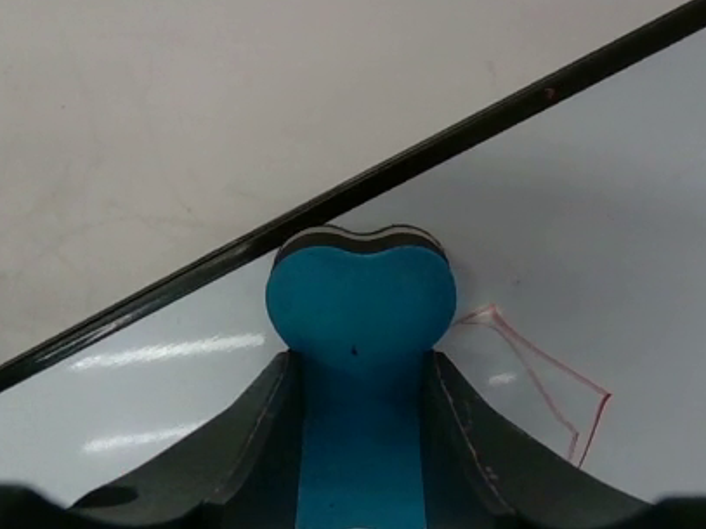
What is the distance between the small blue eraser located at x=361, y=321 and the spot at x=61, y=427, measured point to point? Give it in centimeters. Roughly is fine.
~9 centimeters
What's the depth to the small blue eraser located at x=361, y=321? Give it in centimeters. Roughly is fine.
Roughly 14 centimeters from the viewpoint.
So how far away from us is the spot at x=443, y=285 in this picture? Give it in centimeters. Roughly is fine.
The camera is 14 centimeters from the spot at x=443, y=285.
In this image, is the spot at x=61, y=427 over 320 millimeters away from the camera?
No.
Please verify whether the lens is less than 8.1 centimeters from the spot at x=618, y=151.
No.
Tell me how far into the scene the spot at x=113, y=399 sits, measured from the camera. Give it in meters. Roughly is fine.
0.17 meters.
